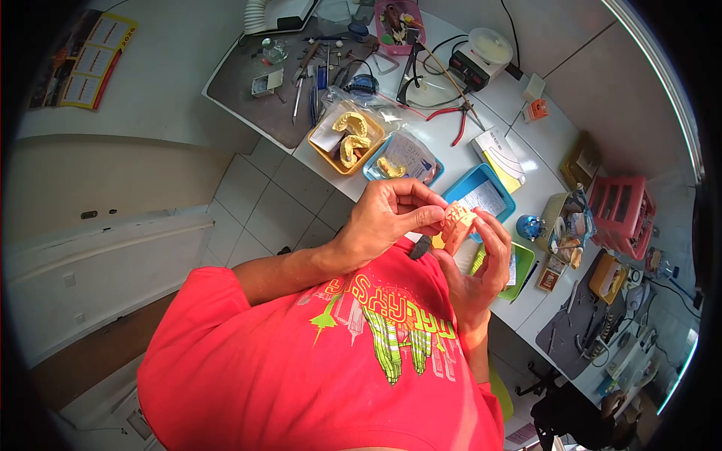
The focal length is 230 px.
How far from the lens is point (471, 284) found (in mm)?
243

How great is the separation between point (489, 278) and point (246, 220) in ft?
5.205

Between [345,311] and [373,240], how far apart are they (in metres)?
0.076

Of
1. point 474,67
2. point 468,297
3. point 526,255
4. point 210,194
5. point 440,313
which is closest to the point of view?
point 468,297

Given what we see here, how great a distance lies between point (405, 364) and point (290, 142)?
21.85 inches

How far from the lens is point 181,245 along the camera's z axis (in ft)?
4.420

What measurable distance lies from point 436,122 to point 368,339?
1.572 feet

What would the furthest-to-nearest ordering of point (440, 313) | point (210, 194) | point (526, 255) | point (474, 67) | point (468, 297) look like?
point (210, 194) > point (526, 255) > point (474, 67) > point (440, 313) > point (468, 297)

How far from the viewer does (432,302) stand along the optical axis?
32.5cm

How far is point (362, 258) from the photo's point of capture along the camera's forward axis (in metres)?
0.236

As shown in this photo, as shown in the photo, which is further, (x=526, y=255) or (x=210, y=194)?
(x=210, y=194)

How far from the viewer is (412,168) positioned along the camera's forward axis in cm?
46.3

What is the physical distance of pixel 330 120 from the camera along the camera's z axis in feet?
1.498

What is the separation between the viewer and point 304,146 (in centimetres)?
54.3

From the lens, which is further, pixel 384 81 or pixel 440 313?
pixel 384 81

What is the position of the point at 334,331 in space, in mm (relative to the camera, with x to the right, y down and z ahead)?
(-22, 87, 194)

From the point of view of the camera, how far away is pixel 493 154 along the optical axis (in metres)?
0.432

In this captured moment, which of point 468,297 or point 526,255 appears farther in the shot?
point 526,255

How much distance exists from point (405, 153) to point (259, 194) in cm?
125.4

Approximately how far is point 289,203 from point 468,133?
1.208 metres

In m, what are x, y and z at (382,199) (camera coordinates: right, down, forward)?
(0.026, -0.037, 0.243)

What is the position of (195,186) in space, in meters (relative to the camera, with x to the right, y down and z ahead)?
(-1.213, -0.361, 1.395)

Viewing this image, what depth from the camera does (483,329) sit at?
0.938 ft
